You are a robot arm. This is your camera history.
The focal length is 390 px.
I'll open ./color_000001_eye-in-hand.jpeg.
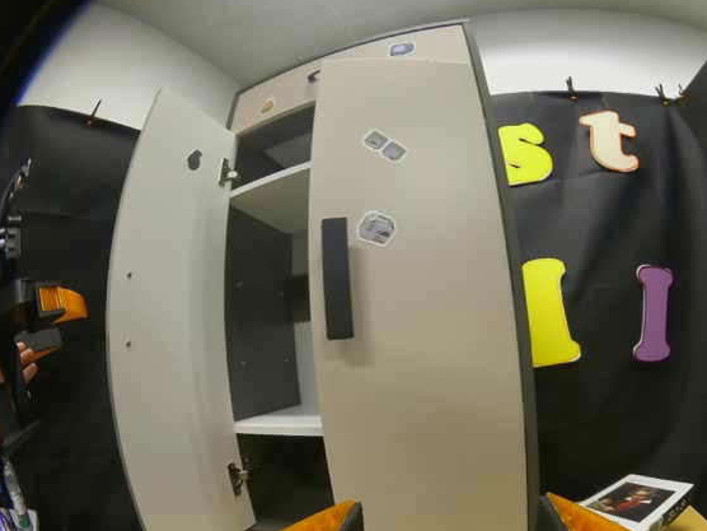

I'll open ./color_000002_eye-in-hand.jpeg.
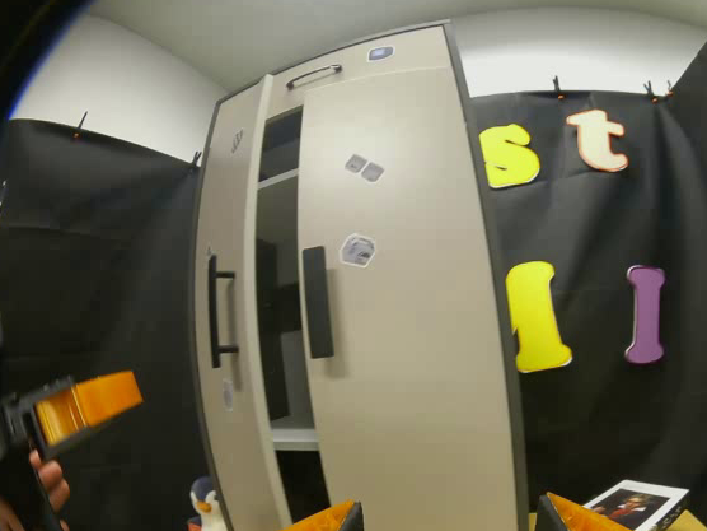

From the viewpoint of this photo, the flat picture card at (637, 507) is 335 mm away.
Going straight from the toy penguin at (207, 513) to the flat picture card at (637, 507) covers 740 mm.
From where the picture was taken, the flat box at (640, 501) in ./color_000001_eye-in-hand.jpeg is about 347 mm away.
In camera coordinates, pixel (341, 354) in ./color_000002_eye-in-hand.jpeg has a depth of 401 mm.
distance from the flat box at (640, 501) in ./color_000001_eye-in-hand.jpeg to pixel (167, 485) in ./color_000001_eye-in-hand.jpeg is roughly 769 mm
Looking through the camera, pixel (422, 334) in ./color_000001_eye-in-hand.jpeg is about 396 mm away.
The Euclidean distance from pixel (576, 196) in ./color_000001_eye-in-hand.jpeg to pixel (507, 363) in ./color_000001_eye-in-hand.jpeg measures 788 mm.
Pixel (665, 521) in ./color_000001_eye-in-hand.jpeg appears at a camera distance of 278 mm.
